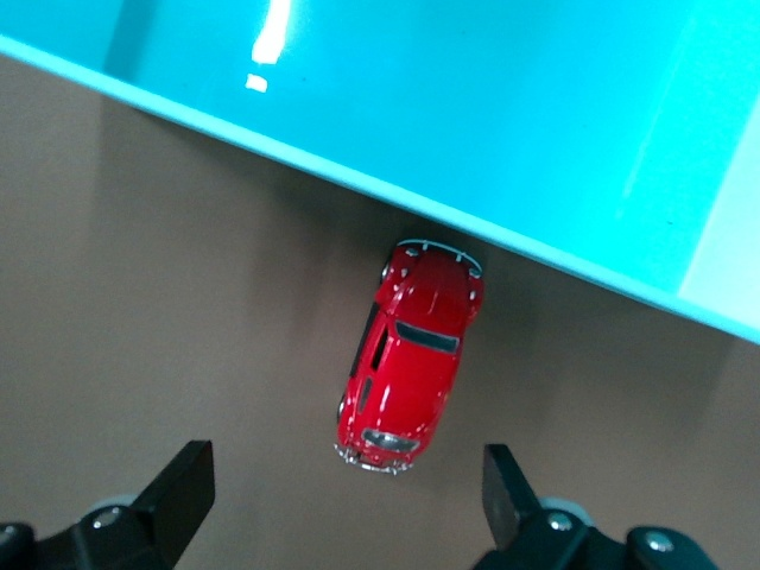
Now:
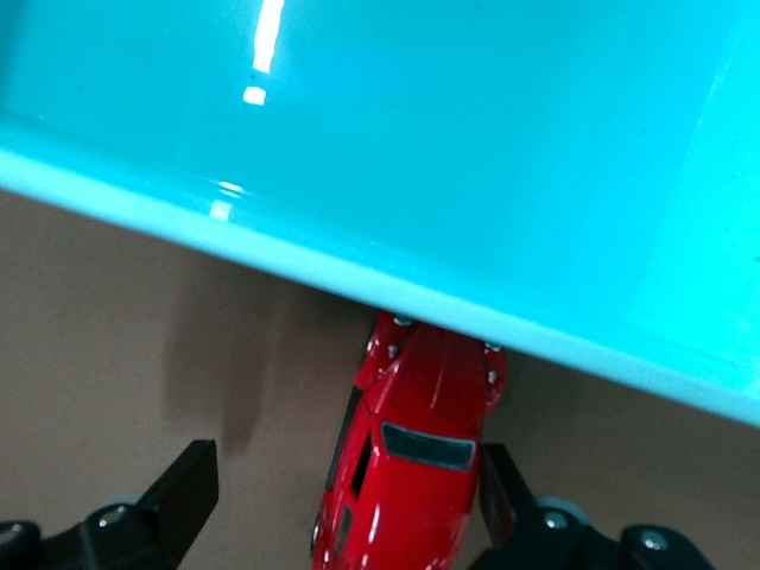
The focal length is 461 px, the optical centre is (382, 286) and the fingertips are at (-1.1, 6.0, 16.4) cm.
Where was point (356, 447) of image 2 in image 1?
[375, 341]
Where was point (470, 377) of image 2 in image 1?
[457, 294]
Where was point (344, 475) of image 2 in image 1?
[366, 359]
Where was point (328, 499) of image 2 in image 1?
[352, 383]
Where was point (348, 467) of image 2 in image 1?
[369, 354]
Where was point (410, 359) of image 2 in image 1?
[416, 278]
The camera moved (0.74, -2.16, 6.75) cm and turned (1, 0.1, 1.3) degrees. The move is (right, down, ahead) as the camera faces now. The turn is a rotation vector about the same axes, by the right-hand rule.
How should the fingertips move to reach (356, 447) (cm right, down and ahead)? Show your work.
In image 1: (375, 341)
Lens distortion: small
Without the rotation = (375, 341) rotated by (-1, -0.1, -1.3) degrees = (376, 349)
Disparity in y = 349 - 447 = -98 px
Pixels from centre = 349 - 286 = 63 px
Depth = (focal length * move down - pixels from centre * move ahead) / disparity = (461 * (-2.16) - 63 * 6.75) / (-98) = (-995.76 - 425.25) / (-98) = -1421.01 / (-98) = 14.5 cm
Right of the camera = (x - centre x) * depth / focal length = (356 - 382) * 14.5 / 461 = -0.8 cm
Down from the camera = (y - centre y) * depth / focal length = (447 - 286) * 14.5 / 461 = 5.1 cm
From the fingertips = (right, down, depth) - fingertips = (-0.8, 5.1, 14.5) - (-1.1, 6.0, 16.4) = (0.3, -0.9, -1.9) cm
Between the fingers? maybe
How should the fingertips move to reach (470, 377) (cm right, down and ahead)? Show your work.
In image 1: (457, 294)
Lens distortion: small
Without the rotation = (457, 294) rotated by (-1, -0.1, -1.3) degrees = (456, 300)
Disparity in y = 300 - 377 = -77 px
Pixels from centre = 300 - 286 = 14 px
Depth = (focal length * move down - pixels from centre * move ahead) / disparity = (461 * (-2.16) - 14 * 6.75) / (-77) = (-995.76 - 94.5) / (-77) = -1090.26 / (-77) = 14.2 cm
Right of the camera = (x - centre x) * depth / focal length = (470 - 382) * 14.2 / 461 = 2.7 cm
Down from the camera = (y - centre y) * depth / focal length = (377 - 286) * 14.2 / 461 = 2.8 cm
From the fingertips = (right, down, depth) - fingertips = (2.7, 2.8, 14.2) - (-1.1, 6.0, 16.4) = (3.8, -3.2, -2.2) cm
Between the fingers? no
